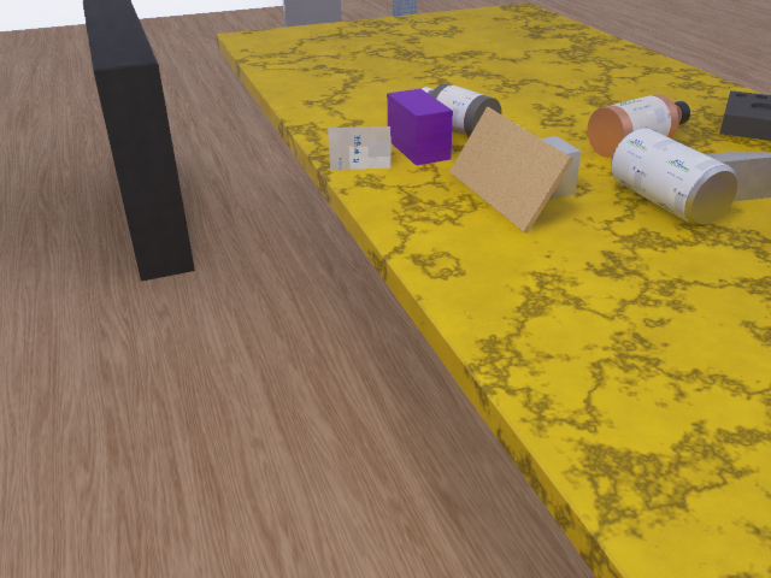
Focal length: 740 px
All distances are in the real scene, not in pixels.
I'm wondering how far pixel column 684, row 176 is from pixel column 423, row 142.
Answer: 300 mm.
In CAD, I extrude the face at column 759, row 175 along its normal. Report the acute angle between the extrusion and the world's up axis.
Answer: 90 degrees.
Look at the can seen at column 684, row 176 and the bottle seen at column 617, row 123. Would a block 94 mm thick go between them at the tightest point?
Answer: No.
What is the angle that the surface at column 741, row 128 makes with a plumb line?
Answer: 0 degrees.
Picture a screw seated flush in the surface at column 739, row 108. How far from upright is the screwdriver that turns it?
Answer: 0 degrees.
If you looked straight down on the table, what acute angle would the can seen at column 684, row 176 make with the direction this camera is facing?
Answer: 24 degrees.
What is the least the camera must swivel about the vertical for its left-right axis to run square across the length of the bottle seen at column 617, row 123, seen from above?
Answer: 60 degrees.
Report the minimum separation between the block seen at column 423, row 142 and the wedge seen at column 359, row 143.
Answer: 15 mm.
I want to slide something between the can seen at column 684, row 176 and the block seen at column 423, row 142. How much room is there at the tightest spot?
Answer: 191 mm.
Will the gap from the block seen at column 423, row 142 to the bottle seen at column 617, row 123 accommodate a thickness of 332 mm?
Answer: No.
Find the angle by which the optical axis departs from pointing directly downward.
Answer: 57 degrees.
